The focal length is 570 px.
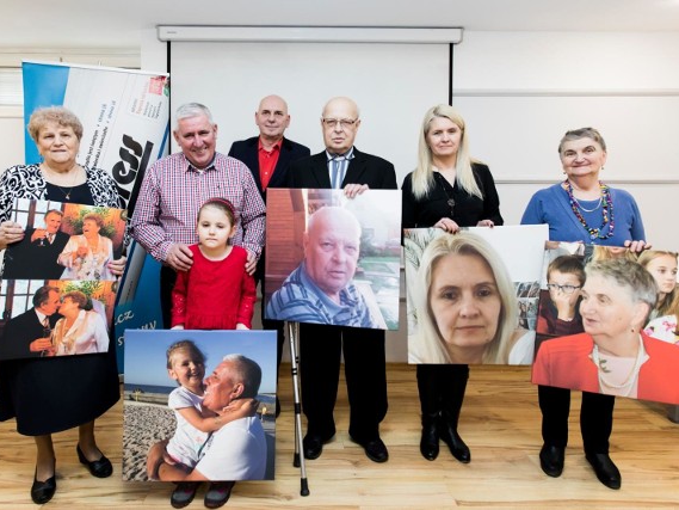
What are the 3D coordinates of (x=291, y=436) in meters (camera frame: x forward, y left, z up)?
(2.90, 0.24, -0.92)

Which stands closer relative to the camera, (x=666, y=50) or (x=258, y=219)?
(x=258, y=219)

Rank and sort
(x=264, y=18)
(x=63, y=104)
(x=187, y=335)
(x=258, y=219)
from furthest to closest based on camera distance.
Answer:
(x=264, y=18)
(x=63, y=104)
(x=258, y=219)
(x=187, y=335)

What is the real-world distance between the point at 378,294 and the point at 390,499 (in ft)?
2.69

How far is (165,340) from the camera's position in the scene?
82.7 inches

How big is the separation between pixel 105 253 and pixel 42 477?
3.15 feet

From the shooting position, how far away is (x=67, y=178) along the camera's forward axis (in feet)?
7.29

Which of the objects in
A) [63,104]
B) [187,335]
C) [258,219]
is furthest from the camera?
[63,104]

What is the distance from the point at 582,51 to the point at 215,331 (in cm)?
347

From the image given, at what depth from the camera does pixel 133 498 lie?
2.29 meters

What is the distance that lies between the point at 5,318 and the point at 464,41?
3.40m

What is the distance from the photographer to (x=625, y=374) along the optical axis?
2.24 m

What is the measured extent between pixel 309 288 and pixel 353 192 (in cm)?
43

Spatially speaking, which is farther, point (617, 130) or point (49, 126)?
point (617, 130)

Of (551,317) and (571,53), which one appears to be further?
(571,53)

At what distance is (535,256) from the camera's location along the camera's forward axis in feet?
7.83

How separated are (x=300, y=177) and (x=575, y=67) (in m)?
2.69

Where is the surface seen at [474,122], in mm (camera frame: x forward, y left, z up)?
(4159, -979, 962)

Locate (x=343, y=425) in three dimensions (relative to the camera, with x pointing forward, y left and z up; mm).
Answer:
(3031, -19, -904)

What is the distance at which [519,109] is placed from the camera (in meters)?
4.15

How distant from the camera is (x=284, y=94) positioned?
4.09 meters

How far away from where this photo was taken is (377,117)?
414cm

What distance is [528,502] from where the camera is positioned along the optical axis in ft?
7.51
